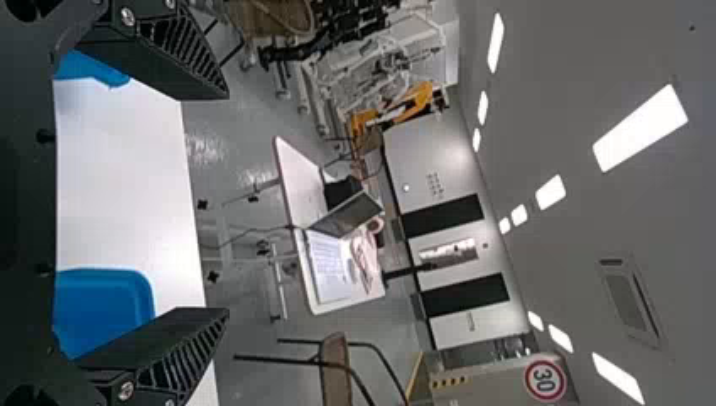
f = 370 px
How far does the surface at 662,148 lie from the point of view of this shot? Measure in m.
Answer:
2.6 meters
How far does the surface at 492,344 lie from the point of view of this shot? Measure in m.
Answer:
8.8 meters
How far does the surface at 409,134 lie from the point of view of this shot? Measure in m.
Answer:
8.8 meters
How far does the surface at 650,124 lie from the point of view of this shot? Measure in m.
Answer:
2.5 meters
